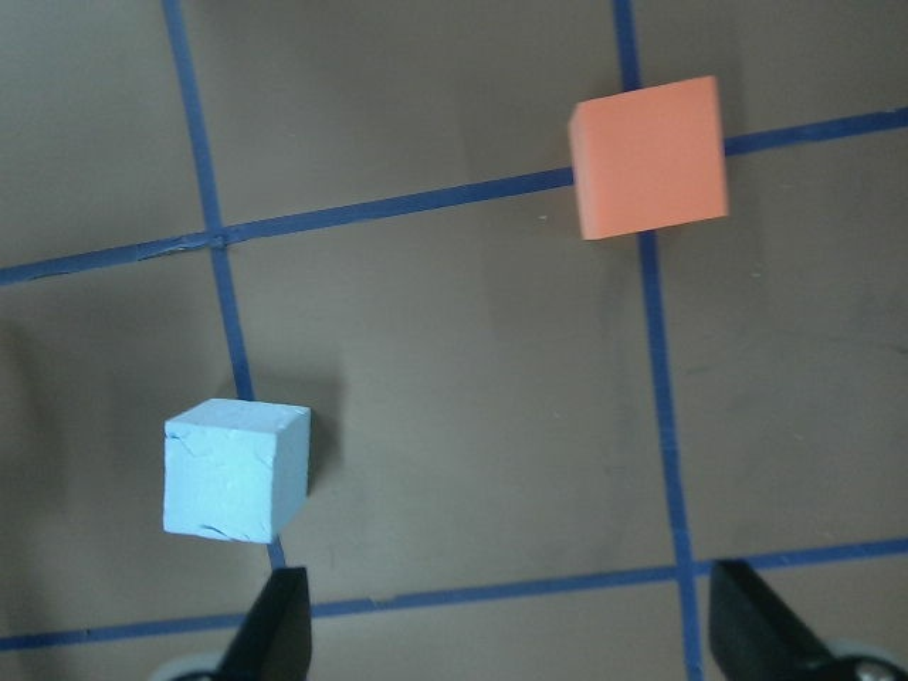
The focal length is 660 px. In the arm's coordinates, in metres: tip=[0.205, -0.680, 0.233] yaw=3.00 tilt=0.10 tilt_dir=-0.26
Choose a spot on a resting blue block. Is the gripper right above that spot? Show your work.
Resting blue block: at (234, 453)
Going straight down, the gripper lands at: (518, 409)
Offset right in the picture ≈ -0.143 m
Offset up in the picture ≈ -0.010 m
Picture right, in the arm's axes = (cos(yaw), sin(yaw)) = (cos(3.00), sin(3.00)) = (-0.990, 0.141)
Picture up, in the arm's axes = (-sin(yaw), cos(yaw)) = (-0.141, -0.990)
Move = offset right × picture right + offset up × picture up = -0.143 × (-0.990, 0.141) + (-0.010) × (-0.141, -0.990) = (0.143, -0.010) m
New position = tip + move = (0.205, -0.680) + (0.143, -0.010) = (0.348, -0.690) m
Distance to move = √(0.143² + (-0.010)²) = 0.143 m
Lined up (within 0.02 m)? 0.143 ≥ 0.02, so no
